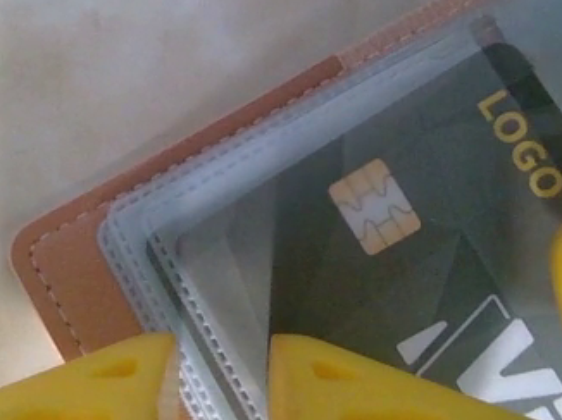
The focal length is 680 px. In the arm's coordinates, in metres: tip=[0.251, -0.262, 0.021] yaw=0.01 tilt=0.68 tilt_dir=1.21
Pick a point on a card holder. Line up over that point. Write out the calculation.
Card holder: at (73, 290)
Going straight down, the gripper lands at: (219, 366)
Offset right in the picture ≈ -0.021 m
Offset up in the picture ≈ 0.011 m
Picture right, in the arm's axes = (cos(yaw), sin(yaw)) = (cos(0.01), sin(0.01)) = (1.000, 0.010)
Picture up, in the arm's axes = (-sin(yaw), cos(yaw)) = (-0.010, 1.000)
Move = offset right * picture right + offset up * picture up = -0.021 * (1.000, 0.010) + 0.011 * (-0.010, 1.000) = (-0.021, 0.011) m
New position = tip + move = (0.251, -0.262) + (-0.021, 0.011) = (0.230, -0.251) m
Length of the move = sqrt((-0.021)^2 + 0.011^2) = 0.024 m
Lined up before the move (within 0.02 m)? 0.024 >= 0.02, so no
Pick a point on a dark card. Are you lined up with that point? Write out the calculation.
Dark card: at (404, 203)
Going straight down, the gripper lands at: (219, 366)
Offset right in the picture ≈ 0.031 m
Offset up in the picture ≈ 0.024 m
Picture right, in the arm's axes = (cos(yaw), sin(yaw)) = (cos(0.01), sin(0.01)) = (1.000, 0.010)
Picture up, in the arm's axes = (-sin(yaw), cos(yaw)) = (-0.010, 1.000)
Move = offset right * picture right + offset up * picture up = 0.031 * (1.000, 0.010) + 0.024 * (-0.010, 1.000) = (0.031, 0.024) m
New position = tip + move = (0.251, -0.262) + (0.031, 0.024) = (0.282, -0.238) m
Length of the move = sqrt(0.031^2 + 0.024^2) = 0.039 m
Lined up (within 0.02 m)? 0.039 >= 0.02, so no
